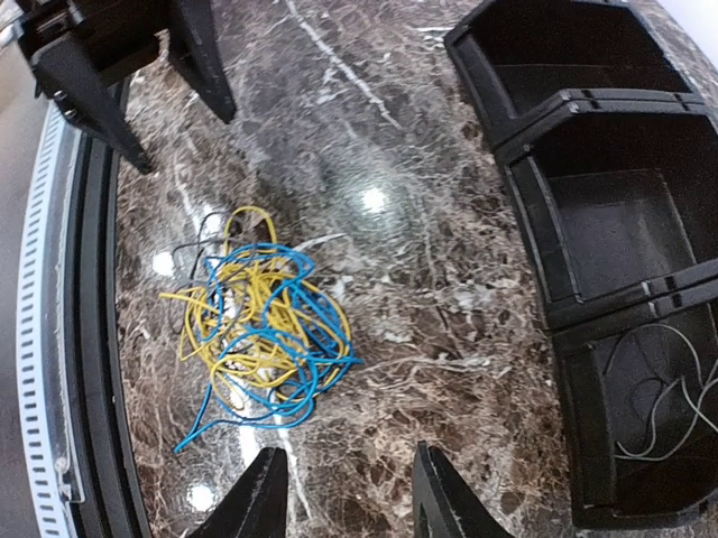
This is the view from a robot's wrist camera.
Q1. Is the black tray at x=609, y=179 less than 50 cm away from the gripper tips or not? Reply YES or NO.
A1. YES.

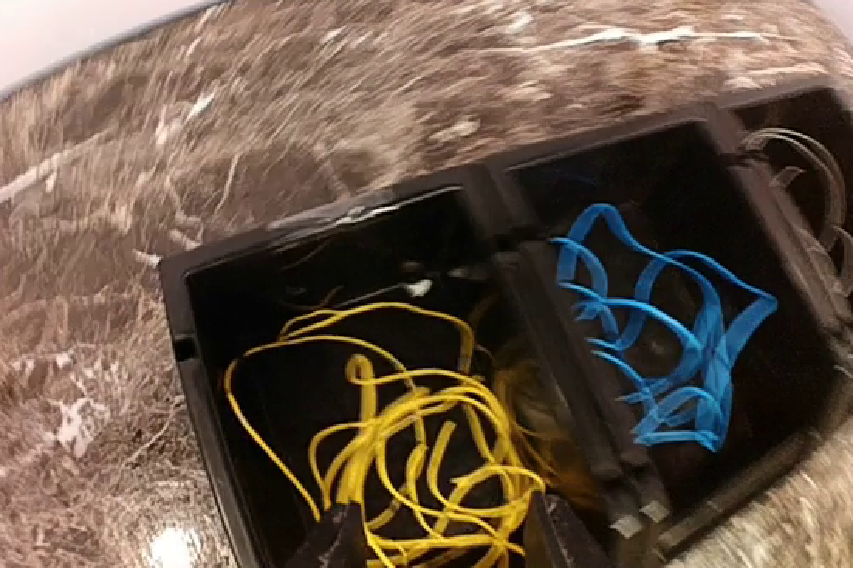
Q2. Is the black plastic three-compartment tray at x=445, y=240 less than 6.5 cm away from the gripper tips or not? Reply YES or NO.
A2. NO.

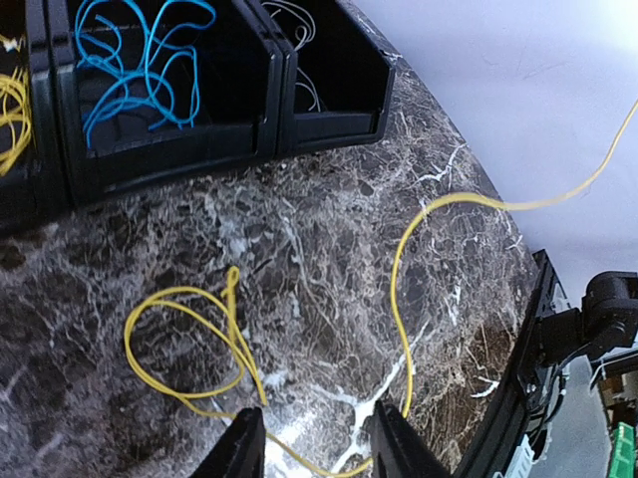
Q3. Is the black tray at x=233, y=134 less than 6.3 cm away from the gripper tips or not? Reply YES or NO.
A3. NO.

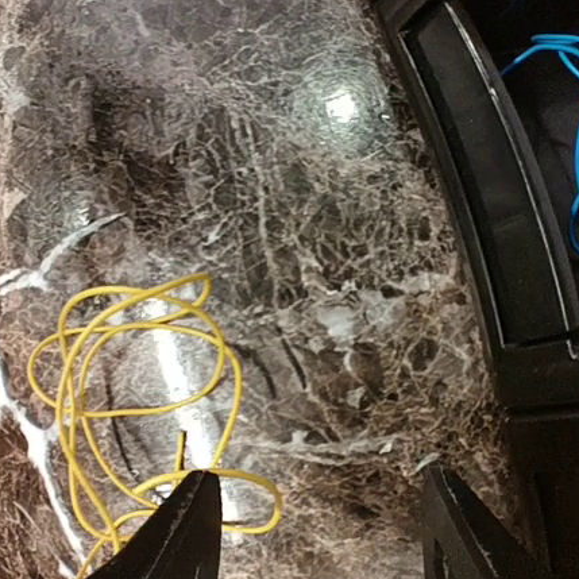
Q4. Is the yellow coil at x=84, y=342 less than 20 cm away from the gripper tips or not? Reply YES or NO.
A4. YES.

